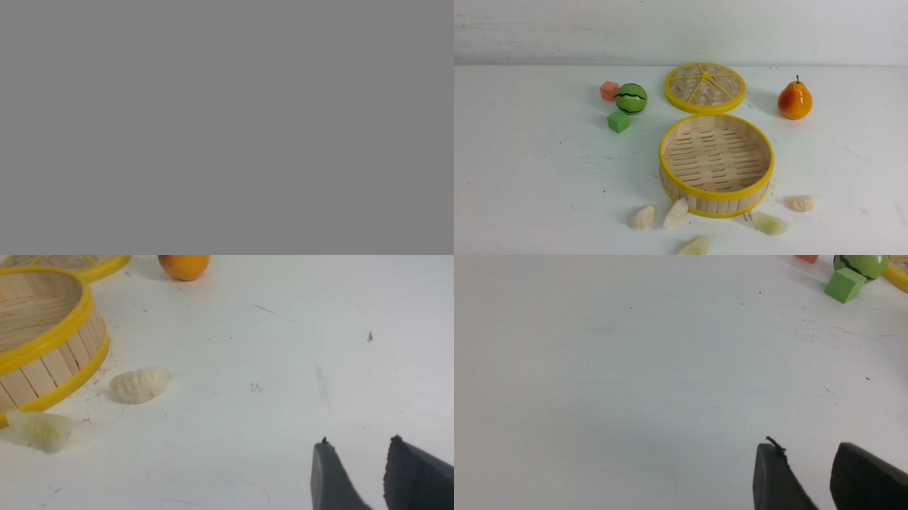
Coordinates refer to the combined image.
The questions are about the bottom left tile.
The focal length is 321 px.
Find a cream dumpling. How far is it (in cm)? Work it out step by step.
Position in the image: (140, 384)
Endpoints: (112, 392), (169, 380)
Apparent span = √((169 - 112)² + (392 - 380)²) = 58 px
Real span ≈ 5.5 cm
Depth = focal length × real span / apparent span = 321 × 5.5 / 58 = 30.4 cm
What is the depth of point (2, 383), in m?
0.277
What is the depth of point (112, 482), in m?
0.254
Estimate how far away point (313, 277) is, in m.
0.485
